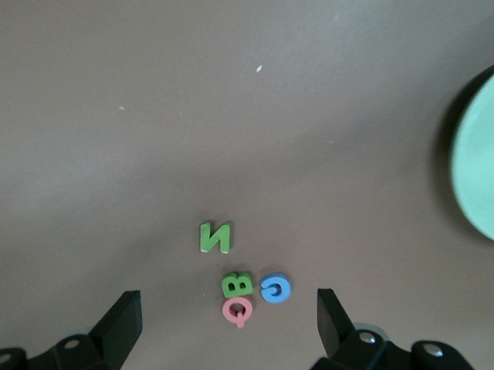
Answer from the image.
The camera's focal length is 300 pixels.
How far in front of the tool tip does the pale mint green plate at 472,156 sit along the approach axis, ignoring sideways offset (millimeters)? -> Roughly 137 mm.
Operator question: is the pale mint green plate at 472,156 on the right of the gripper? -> Yes.
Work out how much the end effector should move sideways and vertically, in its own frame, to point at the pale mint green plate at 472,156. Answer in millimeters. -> Right 234 mm / up 74 mm.
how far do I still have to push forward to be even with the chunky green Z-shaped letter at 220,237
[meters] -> Roughly 0.14 m.
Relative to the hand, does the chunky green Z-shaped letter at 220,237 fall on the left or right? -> Left.
